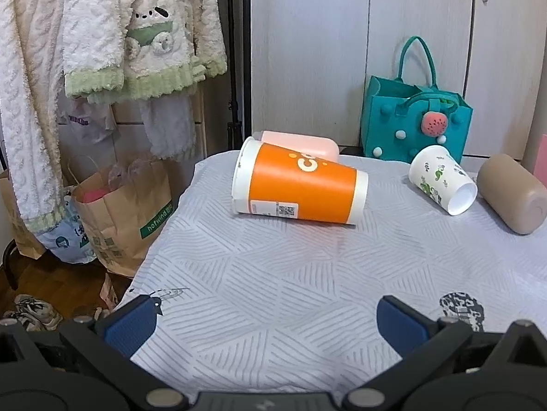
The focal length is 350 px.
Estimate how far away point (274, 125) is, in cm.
103.2
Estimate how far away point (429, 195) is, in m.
0.419
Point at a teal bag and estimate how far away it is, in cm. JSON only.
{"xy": [403, 118], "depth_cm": 80.3}
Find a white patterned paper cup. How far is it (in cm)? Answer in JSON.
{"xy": [437, 173], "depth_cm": 39.8}
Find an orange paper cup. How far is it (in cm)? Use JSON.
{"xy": [275, 181], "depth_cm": 34.5}
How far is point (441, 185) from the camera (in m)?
0.390
